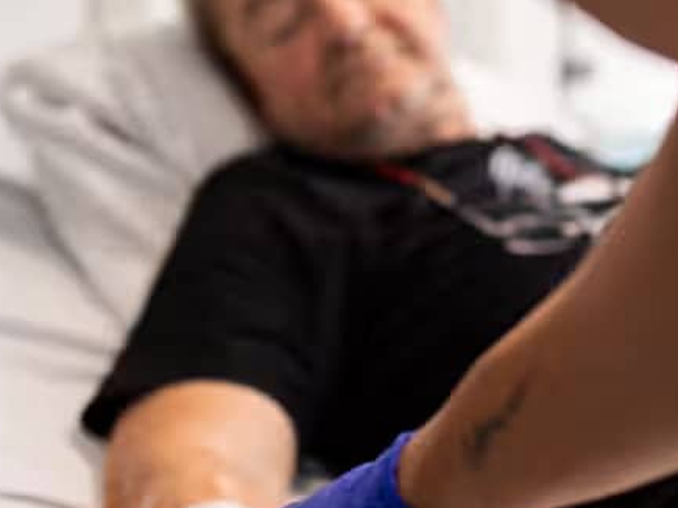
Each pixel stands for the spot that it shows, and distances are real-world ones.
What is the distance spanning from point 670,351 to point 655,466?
65mm

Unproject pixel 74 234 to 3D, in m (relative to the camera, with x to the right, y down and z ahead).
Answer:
(-0.29, -0.02, 1.56)

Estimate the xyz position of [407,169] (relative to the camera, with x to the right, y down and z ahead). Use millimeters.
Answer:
(73, -90, 1555)

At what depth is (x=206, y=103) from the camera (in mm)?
1671

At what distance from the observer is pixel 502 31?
99.1 inches

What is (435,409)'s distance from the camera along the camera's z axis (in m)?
1.25

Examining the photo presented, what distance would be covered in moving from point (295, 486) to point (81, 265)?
408 millimetres

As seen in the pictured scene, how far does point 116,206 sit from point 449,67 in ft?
1.43

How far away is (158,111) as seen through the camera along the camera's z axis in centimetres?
166

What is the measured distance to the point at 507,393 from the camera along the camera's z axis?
57cm

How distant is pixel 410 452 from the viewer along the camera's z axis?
658 mm

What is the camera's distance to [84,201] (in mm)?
1575

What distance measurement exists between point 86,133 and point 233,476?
0.68 meters

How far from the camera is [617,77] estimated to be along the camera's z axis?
262 centimetres

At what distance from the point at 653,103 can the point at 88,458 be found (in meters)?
1.60

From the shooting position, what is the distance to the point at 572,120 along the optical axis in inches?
86.5

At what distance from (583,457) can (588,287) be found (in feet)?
0.21

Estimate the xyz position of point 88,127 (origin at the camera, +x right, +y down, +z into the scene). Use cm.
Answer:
(-29, -14, 164)
